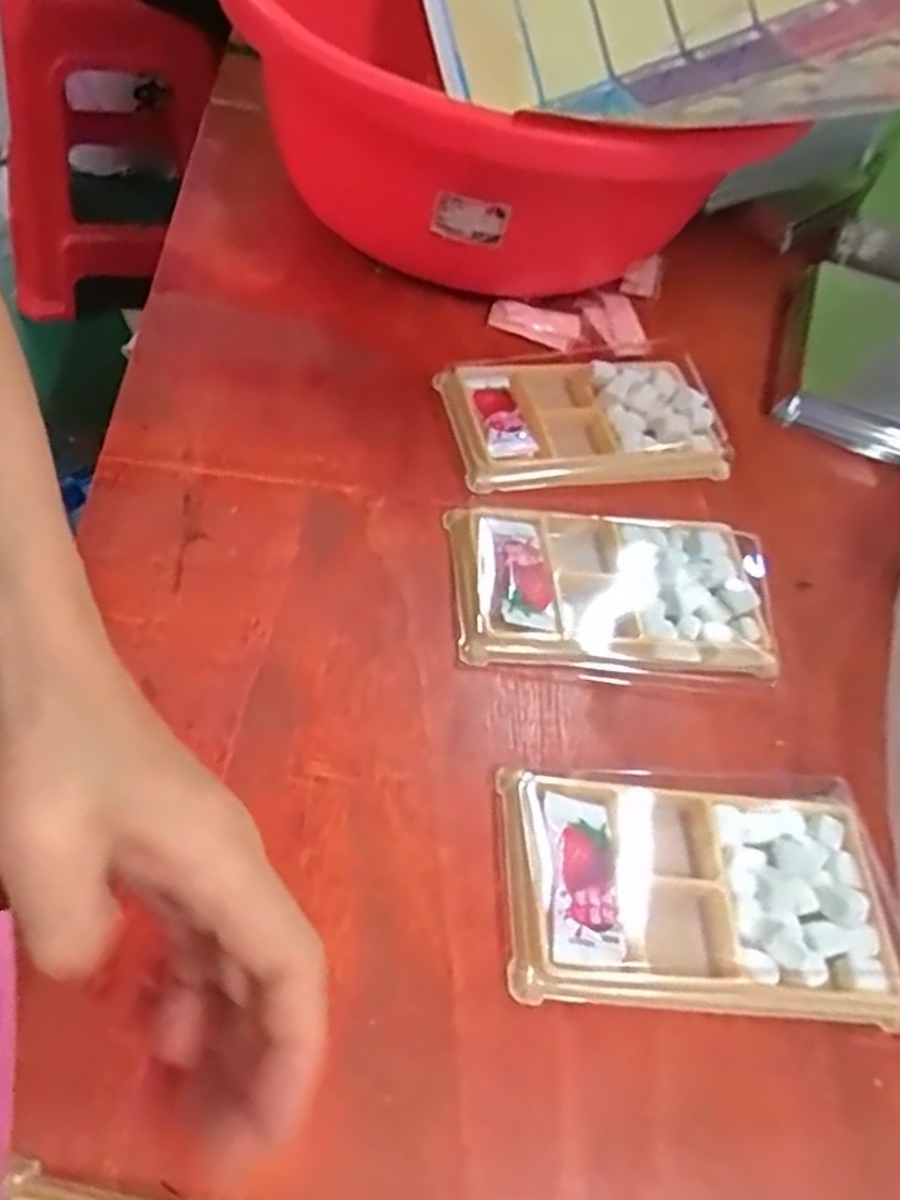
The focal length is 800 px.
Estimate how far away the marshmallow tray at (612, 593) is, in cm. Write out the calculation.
Opposite edges: (453, 584), (767, 607)
Actual span ≈ 13.7 cm
Span in the image = √((767 − 453)² + (607 − 584)²) = 315 px
Distance from the camera = focal length × actual span ÷ span in the image = 800 × 13.7 ÷ 315 = 34.8 cm
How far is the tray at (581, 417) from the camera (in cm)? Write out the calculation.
Opposite edges: (451, 429), (718, 413)
Actual span ≈ 13.4 cm
Span in the image = √((718 − 451)² + (429 − 413)²) = 267 px
Distance from the camera = focal length × actual span ÷ span in the image = 800 × 13.4 ÷ 267 = 40.1 cm
